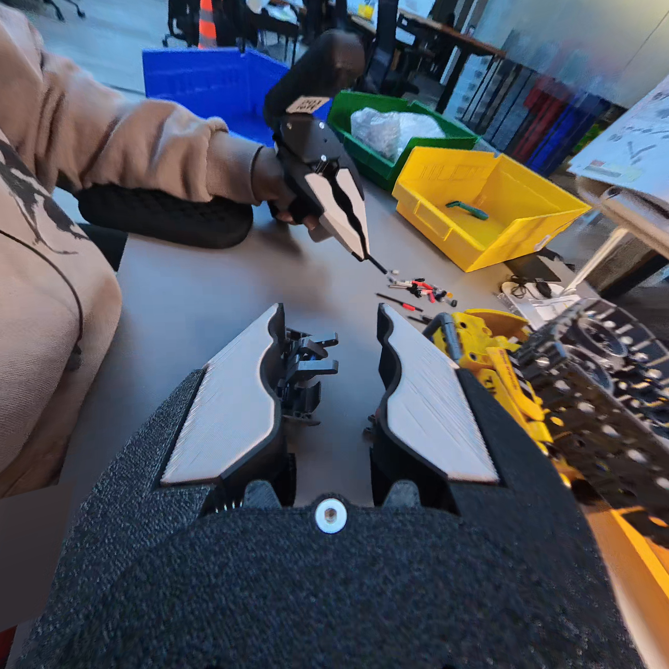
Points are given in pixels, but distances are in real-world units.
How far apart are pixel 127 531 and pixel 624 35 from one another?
5.257 m

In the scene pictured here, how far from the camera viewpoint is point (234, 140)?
325 millimetres

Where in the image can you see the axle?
[377,267]

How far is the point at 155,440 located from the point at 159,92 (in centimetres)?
59.6

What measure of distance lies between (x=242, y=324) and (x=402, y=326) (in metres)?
0.205

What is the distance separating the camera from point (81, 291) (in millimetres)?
203

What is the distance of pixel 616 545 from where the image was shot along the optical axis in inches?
9.33

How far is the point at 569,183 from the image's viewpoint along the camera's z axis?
3.985m

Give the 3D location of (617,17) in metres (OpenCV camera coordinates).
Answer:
(2.997, -3.351, 2.968)

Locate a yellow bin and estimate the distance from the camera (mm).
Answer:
[485, 206], 640 mm

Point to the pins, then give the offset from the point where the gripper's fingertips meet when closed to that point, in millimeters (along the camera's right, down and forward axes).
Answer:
(421,287), offset (122, -51, 239)

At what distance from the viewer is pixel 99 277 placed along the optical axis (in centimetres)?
22.5

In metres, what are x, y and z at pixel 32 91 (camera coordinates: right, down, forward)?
(-0.277, -0.223, 0.258)

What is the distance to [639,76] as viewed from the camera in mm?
2865

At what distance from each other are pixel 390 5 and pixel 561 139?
108.82 inches

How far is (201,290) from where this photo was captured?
293mm

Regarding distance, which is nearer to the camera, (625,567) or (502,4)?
(625,567)

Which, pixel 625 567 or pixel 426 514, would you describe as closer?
pixel 426 514

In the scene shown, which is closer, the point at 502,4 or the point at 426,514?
the point at 426,514

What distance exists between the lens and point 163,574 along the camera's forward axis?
1.74 inches

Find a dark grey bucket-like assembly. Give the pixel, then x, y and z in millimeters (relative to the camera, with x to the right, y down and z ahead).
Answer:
(307, 365), at (-19, 22, 200)
